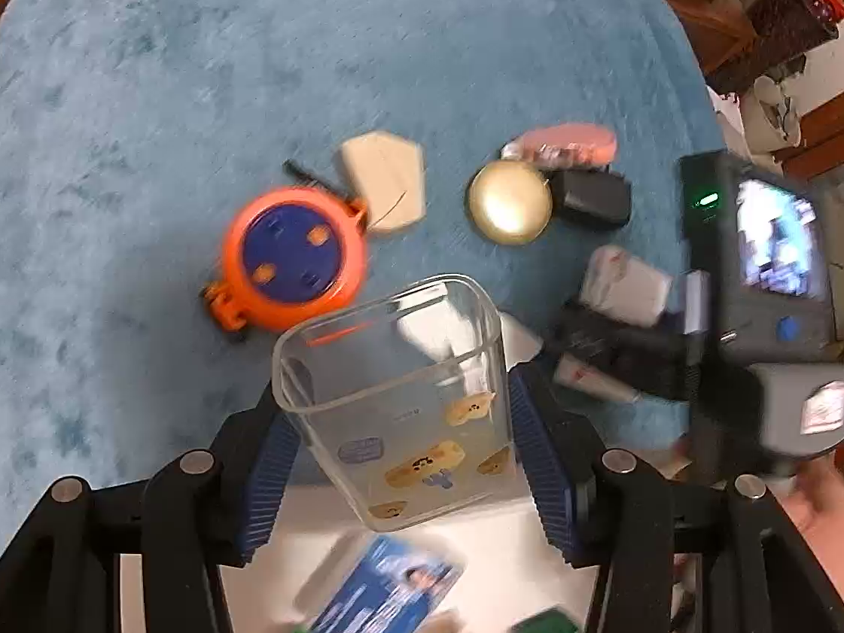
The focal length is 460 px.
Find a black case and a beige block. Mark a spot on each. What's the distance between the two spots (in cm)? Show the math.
Black case: at (591, 198), depth ≈ 28.1 cm
Beige block: at (385, 180), depth ≈ 25.6 cm
Difference in the image plane ≈ 13.1 cm
Depth difference = 28.1 − 25.6 = 2.5 cm
Distance = √(difference in the image plane² + depth difference²) = √(13.1² + 2.5²) = 13.3 cm
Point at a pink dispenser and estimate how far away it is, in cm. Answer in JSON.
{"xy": [565, 142], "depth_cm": 28.2}
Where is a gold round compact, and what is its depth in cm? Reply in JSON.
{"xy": [507, 202], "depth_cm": 27.6}
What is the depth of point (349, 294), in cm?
23.3
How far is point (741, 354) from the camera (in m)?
0.126
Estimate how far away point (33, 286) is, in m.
0.225
